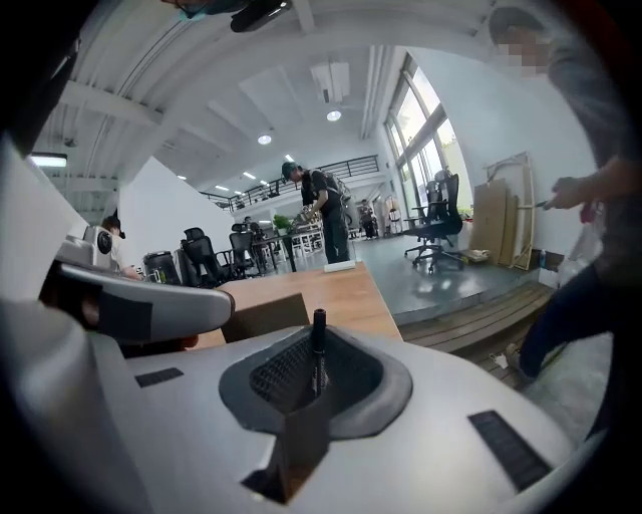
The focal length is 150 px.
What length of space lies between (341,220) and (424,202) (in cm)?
319.0

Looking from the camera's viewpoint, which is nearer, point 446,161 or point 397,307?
point 397,307

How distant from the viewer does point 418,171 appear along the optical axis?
11.041 feet

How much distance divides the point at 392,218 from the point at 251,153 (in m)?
6.190

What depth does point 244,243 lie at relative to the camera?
8.507ft

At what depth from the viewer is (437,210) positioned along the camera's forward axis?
162.1 centimetres

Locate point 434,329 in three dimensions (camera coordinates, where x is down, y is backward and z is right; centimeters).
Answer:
(52.6, -84.4, 78.7)

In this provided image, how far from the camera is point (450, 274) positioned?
1.315 meters

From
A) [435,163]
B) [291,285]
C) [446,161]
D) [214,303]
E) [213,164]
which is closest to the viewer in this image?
[214,303]

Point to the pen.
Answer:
[317,349]

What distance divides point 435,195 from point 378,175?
4.184 meters

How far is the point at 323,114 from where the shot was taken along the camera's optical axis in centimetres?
452.9

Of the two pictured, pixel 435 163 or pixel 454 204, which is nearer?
pixel 454 204

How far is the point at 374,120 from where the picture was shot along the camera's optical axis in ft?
14.249

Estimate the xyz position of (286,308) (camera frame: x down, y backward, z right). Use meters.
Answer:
(0.057, -0.152, -0.037)

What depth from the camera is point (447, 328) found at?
2.625ft

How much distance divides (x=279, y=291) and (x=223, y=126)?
6.563 metres

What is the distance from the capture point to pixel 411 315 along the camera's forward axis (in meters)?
0.988
